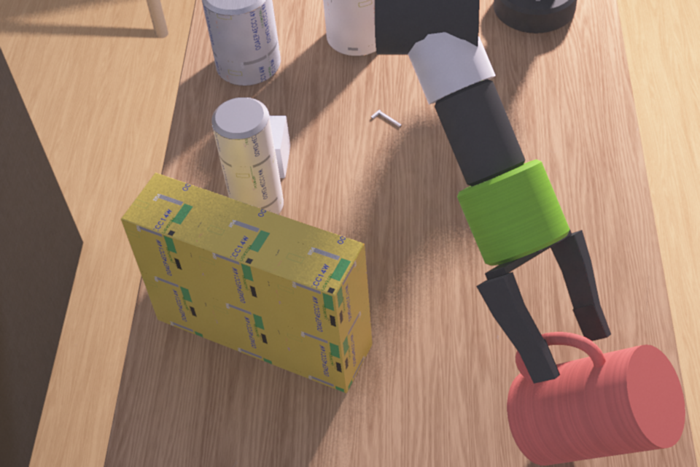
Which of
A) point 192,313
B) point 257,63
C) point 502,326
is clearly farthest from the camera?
point 257,63

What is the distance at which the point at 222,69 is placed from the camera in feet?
3.851

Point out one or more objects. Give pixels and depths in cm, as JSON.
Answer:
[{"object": "mug", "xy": [596, 404], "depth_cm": 79.2}, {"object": "box", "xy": [253, 279], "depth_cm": 85.5}]

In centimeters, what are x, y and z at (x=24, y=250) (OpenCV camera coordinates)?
(-50.0, 2.6, 162.1)

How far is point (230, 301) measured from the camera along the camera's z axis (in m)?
0.902

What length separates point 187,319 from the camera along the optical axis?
968 millimetres

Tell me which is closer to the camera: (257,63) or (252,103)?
(252,103)

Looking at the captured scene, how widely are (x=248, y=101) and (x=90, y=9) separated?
144.7 centimetres

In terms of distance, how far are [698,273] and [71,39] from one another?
4.446 feet

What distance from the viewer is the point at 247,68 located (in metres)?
1.158

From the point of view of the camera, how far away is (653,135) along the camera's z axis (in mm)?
1981

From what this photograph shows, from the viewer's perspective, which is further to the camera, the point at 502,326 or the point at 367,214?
the point at 367,214

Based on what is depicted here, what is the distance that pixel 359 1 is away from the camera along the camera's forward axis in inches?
44.66

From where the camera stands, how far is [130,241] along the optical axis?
90.0 cm

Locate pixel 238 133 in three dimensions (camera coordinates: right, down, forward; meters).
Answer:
(-0.101, -0.090, 0.957)

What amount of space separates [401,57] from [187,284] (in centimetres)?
42.5

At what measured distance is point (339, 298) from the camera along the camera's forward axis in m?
0.829

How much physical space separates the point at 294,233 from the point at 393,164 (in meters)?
0.271
